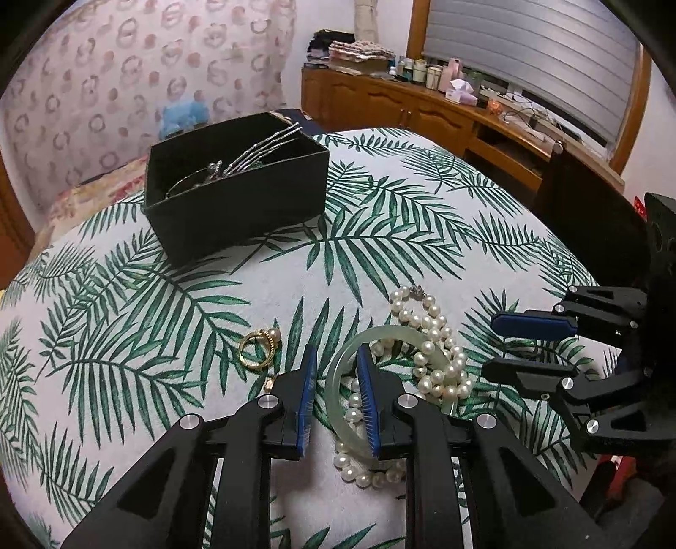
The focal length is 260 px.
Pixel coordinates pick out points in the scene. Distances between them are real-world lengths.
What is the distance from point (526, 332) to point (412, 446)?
4.76 inches

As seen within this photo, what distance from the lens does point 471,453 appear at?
6.0cm

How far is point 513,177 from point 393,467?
3.856 feet

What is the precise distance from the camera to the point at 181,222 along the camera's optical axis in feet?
0.45

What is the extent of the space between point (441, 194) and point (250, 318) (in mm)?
222

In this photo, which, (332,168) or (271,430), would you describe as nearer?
(271,430)

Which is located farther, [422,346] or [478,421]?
[422,346]

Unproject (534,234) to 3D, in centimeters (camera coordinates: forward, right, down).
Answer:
(23.4, 22.8, -6.2)

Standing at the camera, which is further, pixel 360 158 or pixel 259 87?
pixel 259 87

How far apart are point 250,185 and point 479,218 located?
21.8 cm

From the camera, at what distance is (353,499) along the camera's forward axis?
0.305ft

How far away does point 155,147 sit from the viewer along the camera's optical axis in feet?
0.57

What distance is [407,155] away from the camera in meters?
0.30

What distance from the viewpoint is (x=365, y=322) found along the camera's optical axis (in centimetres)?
15.2

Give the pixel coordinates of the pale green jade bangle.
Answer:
(338, 406)

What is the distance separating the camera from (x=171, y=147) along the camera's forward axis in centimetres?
18.4

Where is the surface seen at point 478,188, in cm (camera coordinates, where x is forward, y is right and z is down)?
(27.2, 17.3, -12.2)

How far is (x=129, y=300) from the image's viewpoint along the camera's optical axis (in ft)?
0.47
